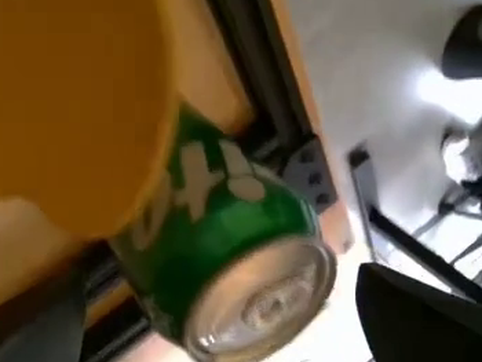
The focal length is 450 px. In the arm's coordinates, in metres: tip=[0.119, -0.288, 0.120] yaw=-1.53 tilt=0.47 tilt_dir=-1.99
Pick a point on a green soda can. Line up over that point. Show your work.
Green soda can: at (226, 258)
Where the gripper would land: (184, 246)
Gap right in the image ~ 0.008 m
Gap up in the image ~ 0.000 m
Image right, in the arm's axes = (cos(yaw), sin(yaw)) = (cos(-1.53), sin(-1.53)) = (0.041, -0.999)
Image up, in the arm's axes = (-sin(yaw), cos(yaw)) = (0.999, 0.041)
Move = gap right * image right + gap up * image up = 0.008 * (0.041, -0.999) + 0.000 * (0.999, 0.041) = (0.000, -0.008) m
Target = tip + move = (0.119, -0.288) + (0.000, -0.008) = (0.119, -0.296) m
Distance to move = sqrt(0.000**2 + (-0.008)**2) = 0.008 m
Lined up before moving (within 0.02 m)? 0.008 < 0.02, so yes
